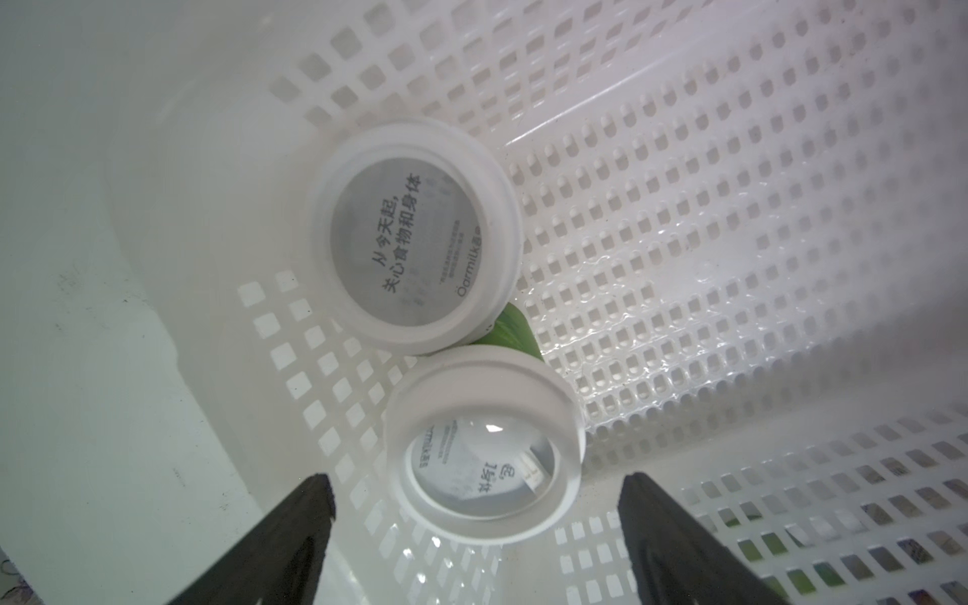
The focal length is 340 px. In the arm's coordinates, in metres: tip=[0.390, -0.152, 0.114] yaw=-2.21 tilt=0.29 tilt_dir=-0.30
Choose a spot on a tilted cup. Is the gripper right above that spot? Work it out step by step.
Tilted cup: at (484, 446)
Going straight down, the gripper lands at: (484, 443)
Gap right in the image: about 0.001 m
Gap up in the image: about -0.001 m
Image right, in the arm's axes = (cos(yaw), sin(yaw)) = (cos(-2.21), sin(-2.21)) = (-0.597, -0.803)
Image up, in the arm's axes = (-sin(yaw), cos(yaw)) = (0.803, -0.597)
Move = gap right * image right + gap up * image up = 0.001 * (-0.597, -0.803) + (-0.001) * (0.803, -0.597) = (-0.001, 0.000) m
Target = tip + move = (0.390, -0.152) + (-0.001, 0.000) = (0.389, -0.152) m
Distance to move = sqrt((-0.001)^2 + 0.000^2) = 0.001 m
Lined up (within 0.02 m)? 0.001 < 0.02, so yes
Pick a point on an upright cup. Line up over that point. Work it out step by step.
Upright cup: at (420, 235)
Going straight down, the gripper lands at: (484, 443)
Gap right in the image: about -0.019 m
Gap up in the image: about 0.066 m
Image right, in the arm's axes = (cos(yaw), sin(yaw)) = (cos(-2.21), sin(-2.21)) = (-0.597, -0.803)
Image up, in the arm's axes = (-sin(yaw), cos(yaw)) = (0.803, -0.597)
Move = gap right * image right + gap up * image up = -0.019 * (-0.597, -0.803) + 0.066 * (0.803, -0.597) = (0.064, -0.024) m
Target = tip + move = (0.390, -0.152) + (0.064, -0.024) = (0.454, -0.176) m
Distance to move = sqrt(0.064^2 + (-0.024)^2) = 0.068 m
Lined up before moving (within 0.02 m)? 0.068 >= 0.02, so no
